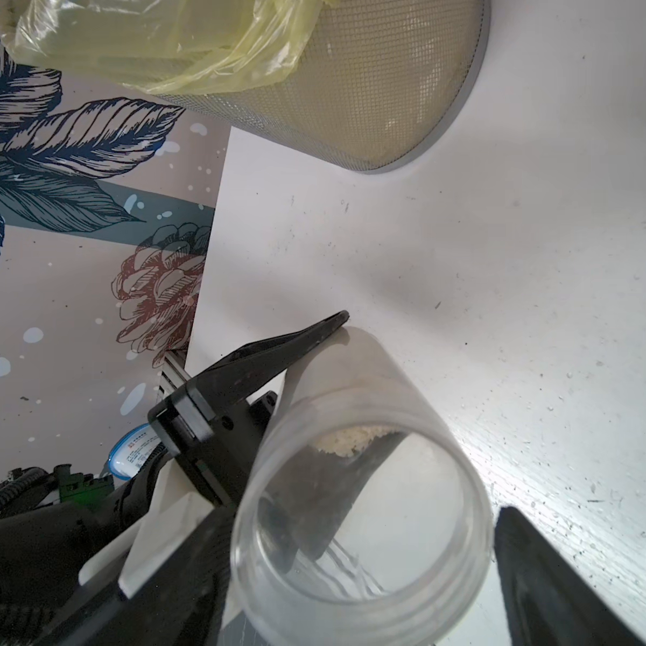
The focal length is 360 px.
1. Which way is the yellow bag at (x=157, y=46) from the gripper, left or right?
Easy: left.
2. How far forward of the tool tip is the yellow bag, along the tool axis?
Estimated 0.140 metres.
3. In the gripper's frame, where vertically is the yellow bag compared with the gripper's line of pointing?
Jog 0.119 metres up.
